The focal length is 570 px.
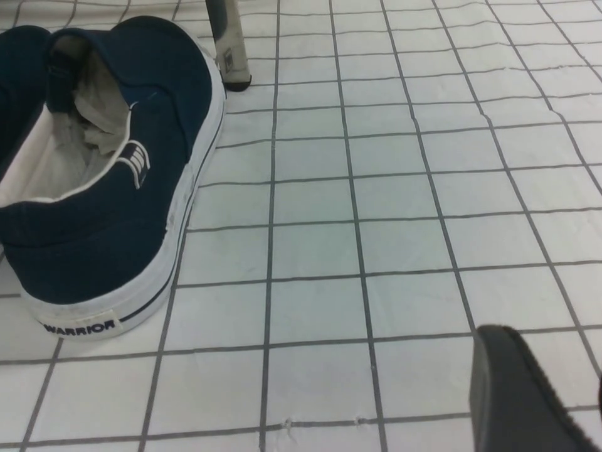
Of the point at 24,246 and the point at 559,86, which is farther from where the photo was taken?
the point at 559,86

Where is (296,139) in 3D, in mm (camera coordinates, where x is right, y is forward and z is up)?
(-3, 434, 66)

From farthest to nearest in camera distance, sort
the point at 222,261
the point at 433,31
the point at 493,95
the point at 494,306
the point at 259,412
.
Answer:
the point at 433,31 → the point at 493,95 → the point at 222,261 → the point at 494,306 → the point at 259,412

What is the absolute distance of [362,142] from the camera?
0.425m

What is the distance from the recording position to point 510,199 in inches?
14.43

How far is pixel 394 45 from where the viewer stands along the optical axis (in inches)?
21.28

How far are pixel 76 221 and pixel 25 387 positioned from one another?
0.300 ft

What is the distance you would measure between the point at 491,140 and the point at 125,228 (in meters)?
0.269

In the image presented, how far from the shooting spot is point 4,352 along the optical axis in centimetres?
30.9

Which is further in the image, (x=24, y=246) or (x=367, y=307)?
(x=367, y=307)

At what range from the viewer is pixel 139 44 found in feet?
1.145

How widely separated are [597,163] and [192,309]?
290mm

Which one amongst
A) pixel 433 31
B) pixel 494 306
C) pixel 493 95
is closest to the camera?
pixel 494 306

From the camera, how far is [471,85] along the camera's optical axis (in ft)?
1.566

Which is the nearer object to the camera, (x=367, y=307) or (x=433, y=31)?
(x=367, y=307)

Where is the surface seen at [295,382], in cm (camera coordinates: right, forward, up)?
(-0.3, 27.8, -7.6)

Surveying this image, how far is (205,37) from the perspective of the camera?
22.64 inches

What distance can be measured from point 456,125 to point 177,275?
240 mm

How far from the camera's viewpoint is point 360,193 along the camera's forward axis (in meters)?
0.381

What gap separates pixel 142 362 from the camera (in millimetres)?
295

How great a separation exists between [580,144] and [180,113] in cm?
28.1

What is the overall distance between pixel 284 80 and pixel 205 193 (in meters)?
0.160

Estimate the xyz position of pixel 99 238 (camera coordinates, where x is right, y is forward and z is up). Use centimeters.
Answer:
(-9.6, 27.8, -0.6)
